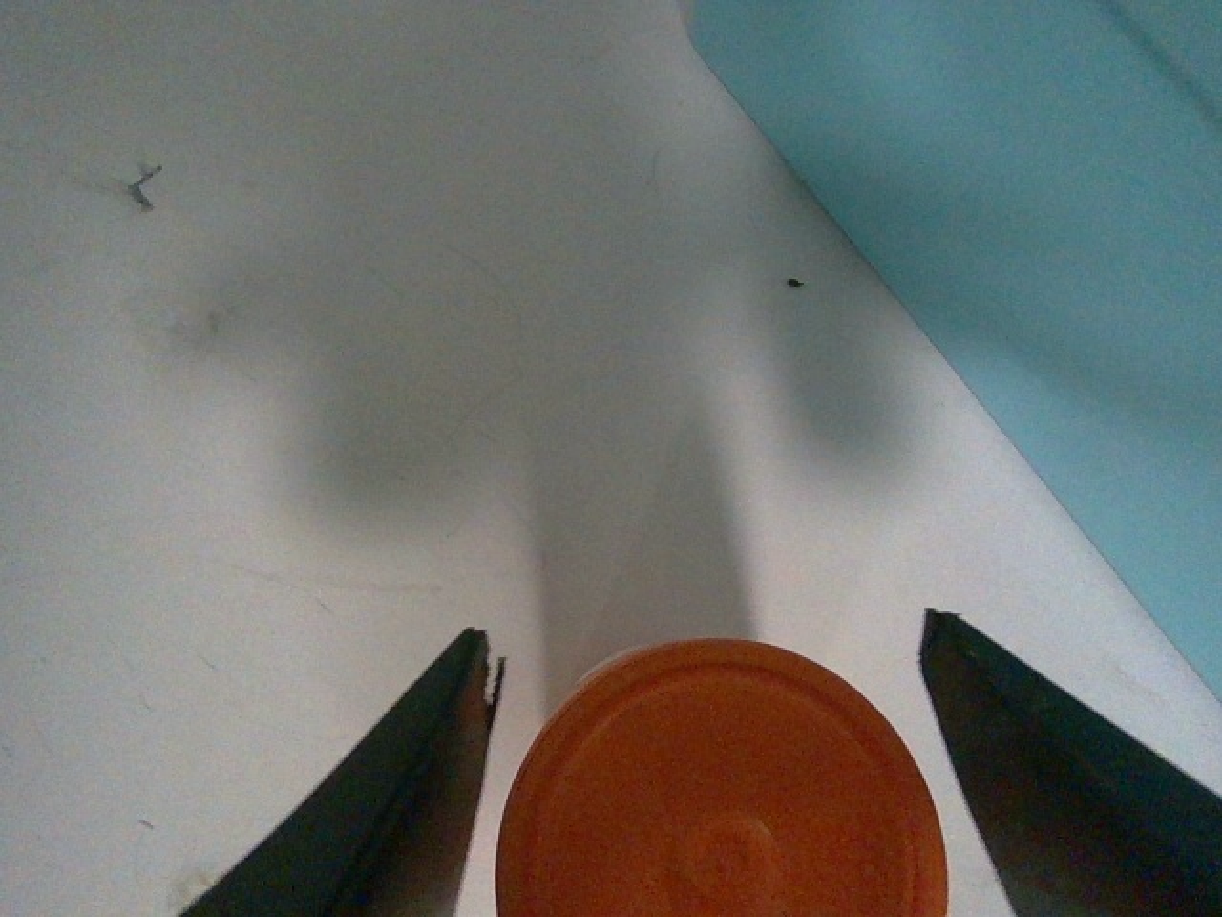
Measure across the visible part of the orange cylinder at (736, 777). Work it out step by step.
True size ≈ 4.1 cm
Opposite edges: (518, 777), (921, 777)
Size in the image = 921 - 518 = 403 px
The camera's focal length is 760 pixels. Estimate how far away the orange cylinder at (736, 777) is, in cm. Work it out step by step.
Depth = focal length × true size / size in the image = 760 × 4.1 / 403 = 7.7 cm
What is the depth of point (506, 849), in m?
0.074
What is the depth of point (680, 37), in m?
0.192
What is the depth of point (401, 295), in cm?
17.0
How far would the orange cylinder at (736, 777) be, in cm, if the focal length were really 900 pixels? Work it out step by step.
Depth = focal length × true size / size in the image = 900 × 4.1 / 403 = 9.2 cm
